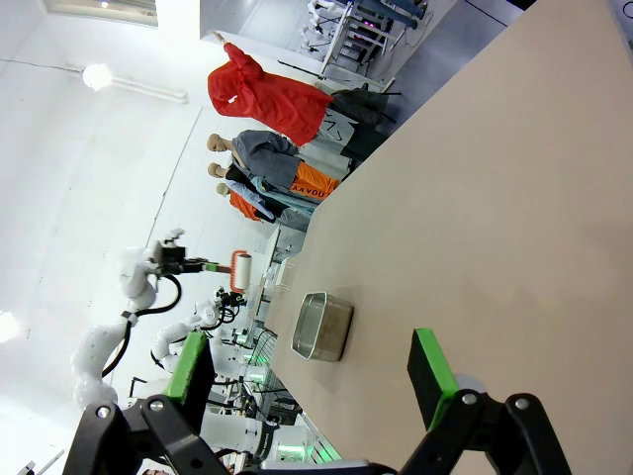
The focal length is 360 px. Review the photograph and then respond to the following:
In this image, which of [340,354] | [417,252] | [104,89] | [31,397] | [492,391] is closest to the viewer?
[492,391]

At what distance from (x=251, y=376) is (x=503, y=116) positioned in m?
2.210

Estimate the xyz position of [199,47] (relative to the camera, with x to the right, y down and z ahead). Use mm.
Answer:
(-1124, -1864, 2912)

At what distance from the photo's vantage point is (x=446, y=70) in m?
2.429

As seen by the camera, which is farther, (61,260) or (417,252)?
(61,260)

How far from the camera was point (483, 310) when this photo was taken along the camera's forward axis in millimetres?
307

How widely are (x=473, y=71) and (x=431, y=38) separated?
10.372 ft

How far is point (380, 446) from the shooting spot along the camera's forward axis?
38.2 cm

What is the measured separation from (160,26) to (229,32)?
2.554ft

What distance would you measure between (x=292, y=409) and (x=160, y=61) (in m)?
3.428

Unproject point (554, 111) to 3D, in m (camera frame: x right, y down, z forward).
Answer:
(0.224, -0.126, 0.272)

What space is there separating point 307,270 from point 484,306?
82.2 cm

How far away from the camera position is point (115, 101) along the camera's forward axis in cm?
346.2

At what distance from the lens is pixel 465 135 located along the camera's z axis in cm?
43.0

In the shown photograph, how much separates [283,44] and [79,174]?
2.621 metres

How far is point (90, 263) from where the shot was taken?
10.620 feet

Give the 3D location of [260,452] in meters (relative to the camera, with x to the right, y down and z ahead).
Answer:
(-0.172, 0.624, 0.939)

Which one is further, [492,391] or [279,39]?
[279,39]

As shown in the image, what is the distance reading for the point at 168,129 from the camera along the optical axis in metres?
3.701

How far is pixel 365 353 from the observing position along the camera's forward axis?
518 millimetres

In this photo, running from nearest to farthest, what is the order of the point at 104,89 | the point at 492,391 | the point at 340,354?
1. the point at 492,391
2. the point at 340,354
3. the point at 104,89

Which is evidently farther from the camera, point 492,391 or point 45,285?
point 45,285

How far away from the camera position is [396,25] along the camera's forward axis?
3625mm
